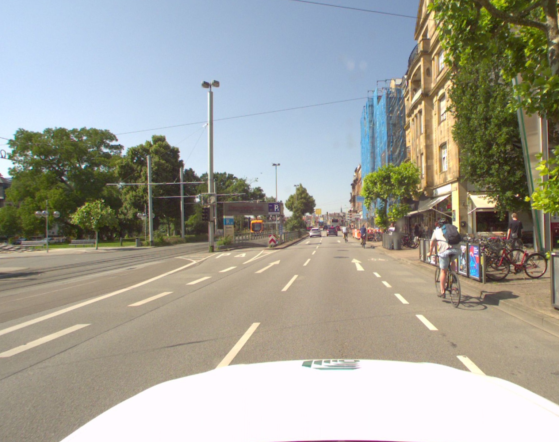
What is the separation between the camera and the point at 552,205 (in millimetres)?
6374

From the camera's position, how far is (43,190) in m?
60.7

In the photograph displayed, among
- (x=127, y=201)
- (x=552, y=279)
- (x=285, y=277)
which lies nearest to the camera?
(x=552, y=279)

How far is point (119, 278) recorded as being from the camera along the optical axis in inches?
565

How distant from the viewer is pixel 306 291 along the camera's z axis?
27.9 ft

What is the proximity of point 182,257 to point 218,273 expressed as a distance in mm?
11456

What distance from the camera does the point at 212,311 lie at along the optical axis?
7117mm

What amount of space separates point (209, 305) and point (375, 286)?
409 centimetres

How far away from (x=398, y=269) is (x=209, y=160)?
61.9 ft

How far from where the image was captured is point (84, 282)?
13881 mm

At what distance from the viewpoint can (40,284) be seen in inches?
570

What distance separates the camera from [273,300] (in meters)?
7.76

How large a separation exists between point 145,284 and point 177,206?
44.1m

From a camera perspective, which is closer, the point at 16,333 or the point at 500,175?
the point at 16,333

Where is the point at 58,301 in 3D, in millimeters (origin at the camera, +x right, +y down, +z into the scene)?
(-5418, 2011, 9694)

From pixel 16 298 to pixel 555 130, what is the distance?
1894 cm

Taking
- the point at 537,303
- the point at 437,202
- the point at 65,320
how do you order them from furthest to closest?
the point at 437,202, the point at 65,320, the point at 537,303

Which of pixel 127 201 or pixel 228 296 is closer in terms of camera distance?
pixel 228 296

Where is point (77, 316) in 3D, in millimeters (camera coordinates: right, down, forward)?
(-3953, 1894, 7681)

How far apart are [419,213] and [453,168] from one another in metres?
9.24

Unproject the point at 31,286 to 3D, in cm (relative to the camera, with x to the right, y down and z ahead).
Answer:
(-878, 236, 1412)

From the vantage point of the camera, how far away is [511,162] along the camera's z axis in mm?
16655

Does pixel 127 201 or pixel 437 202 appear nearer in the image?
pixel 437 202
